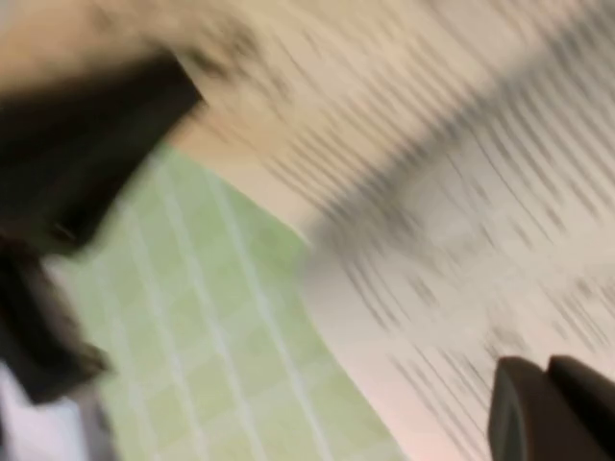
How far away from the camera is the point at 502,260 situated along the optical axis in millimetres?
217

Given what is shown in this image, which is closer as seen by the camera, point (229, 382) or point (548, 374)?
point (548, 374)

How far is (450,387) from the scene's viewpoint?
0.228m

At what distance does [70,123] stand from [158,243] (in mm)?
241

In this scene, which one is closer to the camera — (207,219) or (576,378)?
(576,378)

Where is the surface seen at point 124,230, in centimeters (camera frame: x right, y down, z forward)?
(-13.6, -0.9, 43.8)

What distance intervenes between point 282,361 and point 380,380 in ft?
0.285

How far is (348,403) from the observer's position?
0.292 metres

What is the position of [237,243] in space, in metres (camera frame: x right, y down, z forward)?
(-0.041, 0.000, 0.355)

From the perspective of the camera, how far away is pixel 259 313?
1.101 ft

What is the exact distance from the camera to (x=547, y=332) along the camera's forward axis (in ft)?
0.682

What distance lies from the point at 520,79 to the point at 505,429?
15.7cm

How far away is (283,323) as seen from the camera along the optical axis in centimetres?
32.5

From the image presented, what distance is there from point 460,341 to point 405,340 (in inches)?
0.90

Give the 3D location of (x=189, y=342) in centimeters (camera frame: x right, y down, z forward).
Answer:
(-7.4, 6.3, 37.4)

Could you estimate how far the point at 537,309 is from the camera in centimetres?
20.9

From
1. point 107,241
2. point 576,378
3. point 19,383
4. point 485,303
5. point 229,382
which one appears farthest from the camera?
point 107,241

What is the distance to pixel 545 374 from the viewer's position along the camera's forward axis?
0.106 m

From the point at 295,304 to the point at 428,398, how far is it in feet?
0.355

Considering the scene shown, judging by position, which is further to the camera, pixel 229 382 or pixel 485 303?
pixel 229 382

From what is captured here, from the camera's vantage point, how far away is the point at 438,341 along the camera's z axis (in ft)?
0.753

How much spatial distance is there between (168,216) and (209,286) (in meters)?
0.069

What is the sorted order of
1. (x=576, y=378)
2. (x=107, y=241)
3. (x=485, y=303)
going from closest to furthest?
(x=576, y=378) → (x=485, y=303) → (x=107, y=241)
